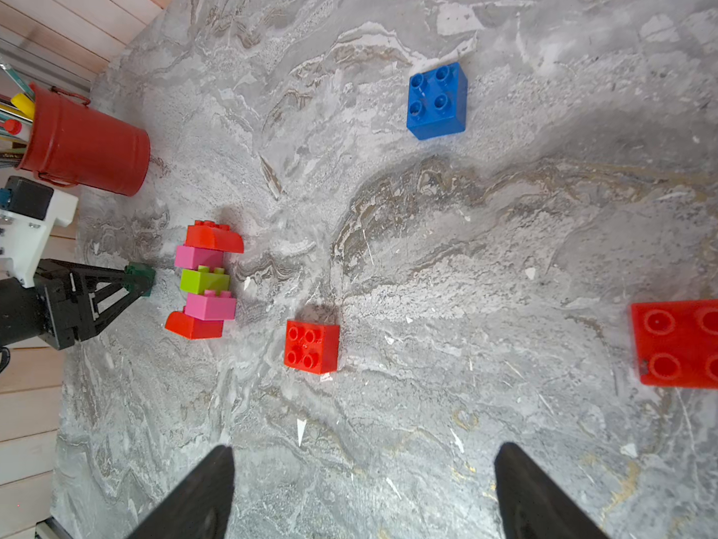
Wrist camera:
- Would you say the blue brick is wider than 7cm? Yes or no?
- no
